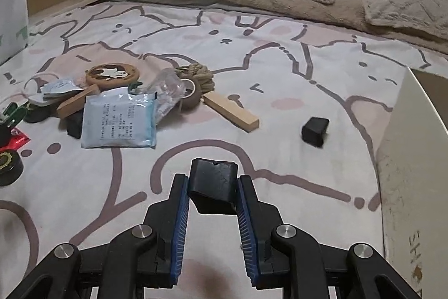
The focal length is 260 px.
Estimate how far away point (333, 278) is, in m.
0.063
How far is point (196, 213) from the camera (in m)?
0.213
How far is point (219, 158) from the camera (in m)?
0.267
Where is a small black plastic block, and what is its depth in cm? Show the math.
Location: (213, 185)
Edge pixels: (212, 214), (213, 160)
Size in the image = sqrt((213 - 212)^2 + (214 - 160)^2) = 54 px
True size ≈ 2.6 cm
Depth = focal length * true size / size in the image = 260 * 2.6 / 54 = 12.5 cm
